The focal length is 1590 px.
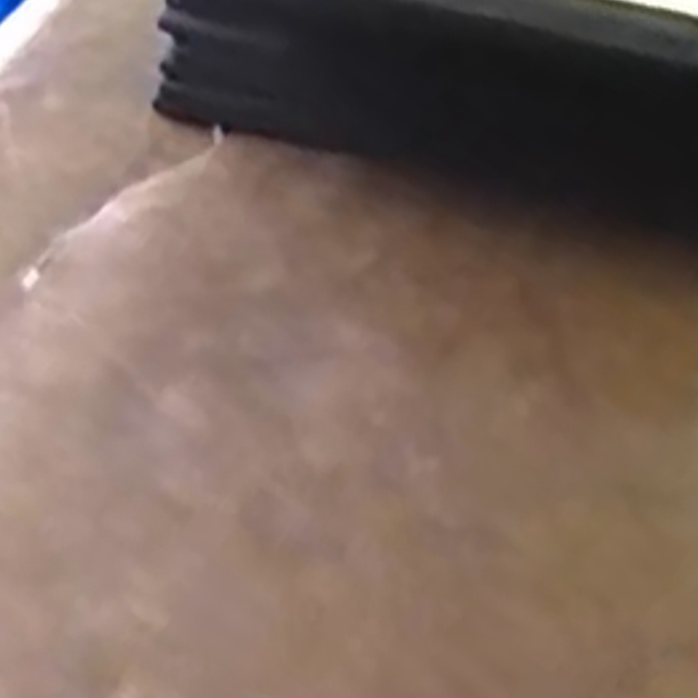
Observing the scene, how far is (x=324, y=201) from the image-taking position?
0.823 meters

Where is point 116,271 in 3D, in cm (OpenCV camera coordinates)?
(-10.7, -3.6, 72.9)

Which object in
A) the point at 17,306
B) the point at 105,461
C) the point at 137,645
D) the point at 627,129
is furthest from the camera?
the point at 627,129

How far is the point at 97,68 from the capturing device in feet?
2.843

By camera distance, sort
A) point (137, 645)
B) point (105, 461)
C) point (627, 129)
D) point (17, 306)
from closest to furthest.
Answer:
point (137, 645) < point (105, 461) < point (17, 306) < point (627, 129)

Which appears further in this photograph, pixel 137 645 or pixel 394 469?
pixel 394 469

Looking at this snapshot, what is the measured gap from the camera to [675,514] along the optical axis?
65.6 cm

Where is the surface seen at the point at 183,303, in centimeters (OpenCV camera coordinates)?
(-7.5, -2.1, 71.9)

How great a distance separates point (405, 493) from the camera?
2.101 ft

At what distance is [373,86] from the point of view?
2.720 feet

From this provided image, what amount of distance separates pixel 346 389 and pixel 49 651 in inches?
7.70

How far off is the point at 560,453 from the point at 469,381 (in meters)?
0.056

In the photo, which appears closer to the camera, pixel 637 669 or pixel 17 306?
pixel 637 669

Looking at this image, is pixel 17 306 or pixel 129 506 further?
pixel 17 306

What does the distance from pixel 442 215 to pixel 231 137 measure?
0.122 m

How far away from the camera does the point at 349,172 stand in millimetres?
847

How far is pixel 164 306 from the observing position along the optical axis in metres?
0.714

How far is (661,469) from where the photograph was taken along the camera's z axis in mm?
673

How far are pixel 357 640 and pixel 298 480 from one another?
89 millimetres

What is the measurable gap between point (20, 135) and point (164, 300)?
0.156 metres

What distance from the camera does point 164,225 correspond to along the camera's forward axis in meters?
0.768

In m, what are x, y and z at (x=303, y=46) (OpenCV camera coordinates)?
(-0.023, -0.155, 0.816)

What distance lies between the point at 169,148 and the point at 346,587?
0.322 metres
